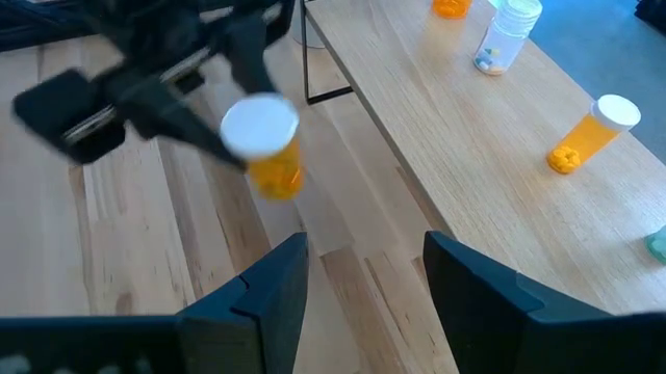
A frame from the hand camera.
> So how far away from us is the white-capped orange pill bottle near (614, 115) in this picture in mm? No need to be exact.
212
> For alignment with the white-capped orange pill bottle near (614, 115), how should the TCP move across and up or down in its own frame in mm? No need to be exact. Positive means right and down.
[165, -24]
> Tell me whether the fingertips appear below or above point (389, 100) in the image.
below
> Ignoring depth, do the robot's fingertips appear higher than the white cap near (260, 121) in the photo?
no
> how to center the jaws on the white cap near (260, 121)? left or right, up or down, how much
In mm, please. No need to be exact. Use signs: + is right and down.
[-59, -21]
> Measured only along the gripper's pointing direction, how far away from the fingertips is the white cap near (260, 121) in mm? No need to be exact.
116
